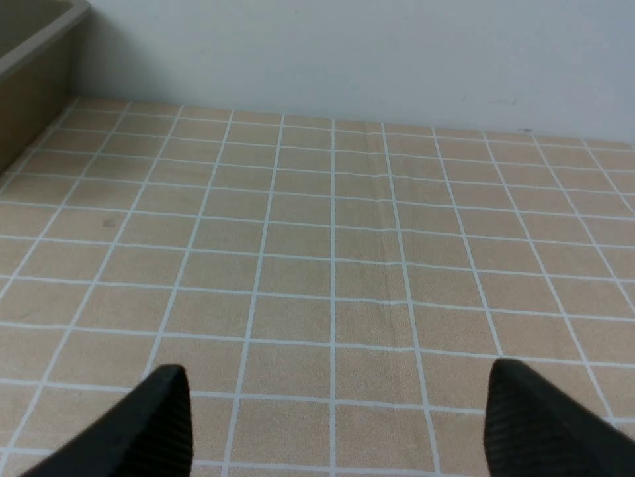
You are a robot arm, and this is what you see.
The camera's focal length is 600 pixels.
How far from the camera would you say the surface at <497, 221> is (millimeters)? 457 millimeters.
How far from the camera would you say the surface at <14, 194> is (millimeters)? 438 millimeters.
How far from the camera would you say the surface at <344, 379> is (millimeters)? 316 millimeters.
